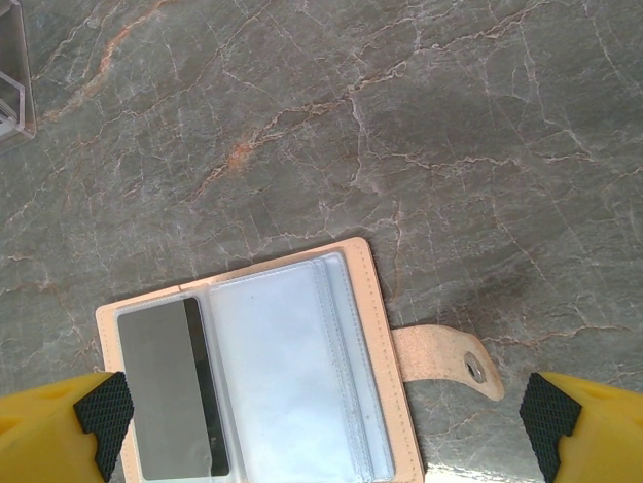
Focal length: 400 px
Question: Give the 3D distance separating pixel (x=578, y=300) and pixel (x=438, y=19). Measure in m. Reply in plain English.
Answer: The vector from pixel (x=578, y=300) to pixel (x=438, y=19) has a length of 0.123 m.

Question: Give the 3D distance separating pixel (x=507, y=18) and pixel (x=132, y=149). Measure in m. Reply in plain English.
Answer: The vector from pixel (x=507, y=18) to pixel (x=132, y=149) has a length of 0.196 m.

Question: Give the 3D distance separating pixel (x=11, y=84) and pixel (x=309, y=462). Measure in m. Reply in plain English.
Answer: The vector from pixel (x=11, y=84) to pixel (x=309, y=462) has a length of 0.298 m.

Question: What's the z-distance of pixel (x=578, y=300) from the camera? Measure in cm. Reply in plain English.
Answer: From the lens, pixel (x=578, y=300) is about 14.4 cm away.

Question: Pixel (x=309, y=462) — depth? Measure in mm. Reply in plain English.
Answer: Relative to the camera, pixel (x=309, y=462) sits at a depth of 174 mm.

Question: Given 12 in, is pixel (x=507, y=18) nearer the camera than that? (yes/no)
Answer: yes

